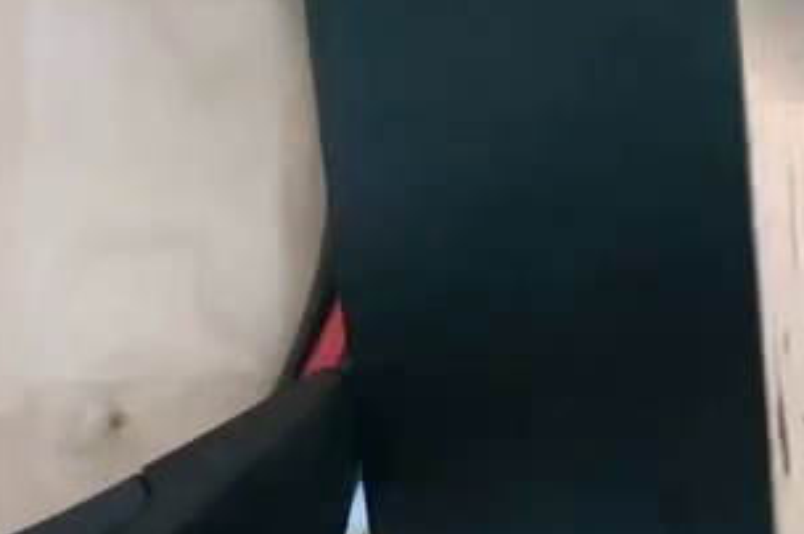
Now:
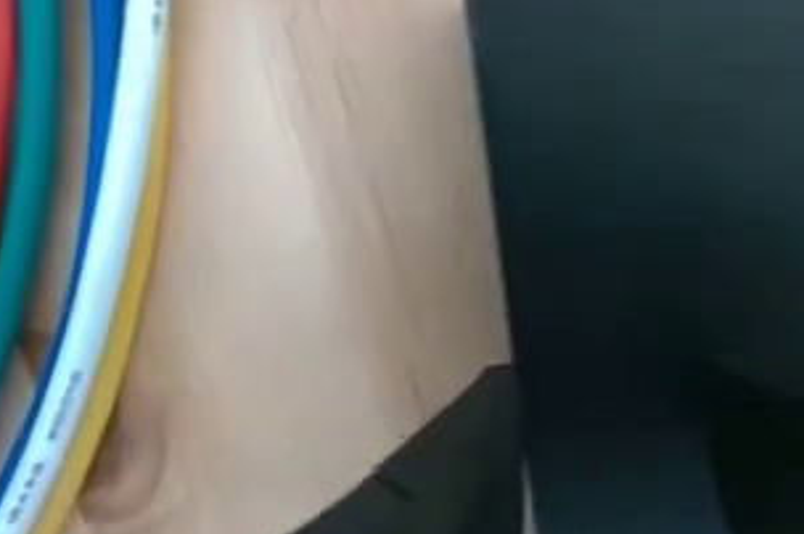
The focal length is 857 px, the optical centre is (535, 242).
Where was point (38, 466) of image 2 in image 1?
out of view
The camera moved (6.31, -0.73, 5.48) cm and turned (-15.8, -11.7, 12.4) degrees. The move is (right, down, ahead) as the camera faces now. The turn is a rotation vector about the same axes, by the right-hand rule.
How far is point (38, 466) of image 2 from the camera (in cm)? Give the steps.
Same point in image 1: out of view, so can't triangulate
Depth by eye: about 10.8 cm
